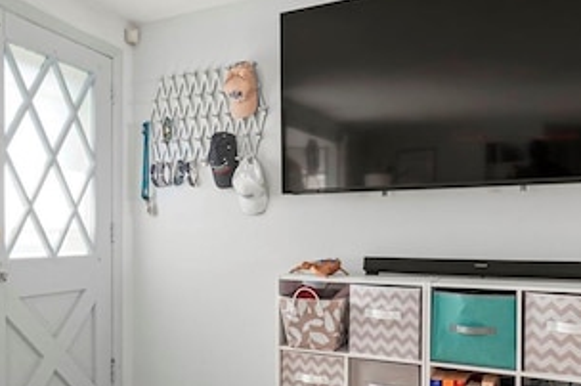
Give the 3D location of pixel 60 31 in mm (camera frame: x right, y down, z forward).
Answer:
(-1144, -790, 2630)

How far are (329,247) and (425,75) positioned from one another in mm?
888

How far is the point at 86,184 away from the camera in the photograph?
2792mm

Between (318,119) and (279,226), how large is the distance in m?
0.58

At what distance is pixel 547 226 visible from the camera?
2.31 meters

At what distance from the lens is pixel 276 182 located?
2766 millimetres

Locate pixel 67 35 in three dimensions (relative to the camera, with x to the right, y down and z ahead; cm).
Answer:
(-113, -78, 268)

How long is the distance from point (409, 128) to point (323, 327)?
3.00 feet

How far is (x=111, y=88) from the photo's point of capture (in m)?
2.98

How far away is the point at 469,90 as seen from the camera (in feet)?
7.44

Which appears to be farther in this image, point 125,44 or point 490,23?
point 125,44

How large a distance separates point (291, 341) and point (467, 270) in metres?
0.79

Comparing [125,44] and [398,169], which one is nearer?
[398,169]

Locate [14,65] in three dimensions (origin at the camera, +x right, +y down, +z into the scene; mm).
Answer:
(-1260, -573, 2390)

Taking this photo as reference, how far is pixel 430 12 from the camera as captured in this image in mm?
2332

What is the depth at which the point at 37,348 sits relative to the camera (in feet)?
7.86

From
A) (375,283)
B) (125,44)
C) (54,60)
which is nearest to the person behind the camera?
(375,283)

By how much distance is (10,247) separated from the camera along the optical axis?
2.31m

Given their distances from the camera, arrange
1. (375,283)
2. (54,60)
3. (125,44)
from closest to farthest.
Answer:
(375,283)
(54,60)
(125,44)

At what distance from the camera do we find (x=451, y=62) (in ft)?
7.52

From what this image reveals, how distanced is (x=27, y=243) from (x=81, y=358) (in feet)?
2.31

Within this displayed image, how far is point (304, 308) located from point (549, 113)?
3.98ft
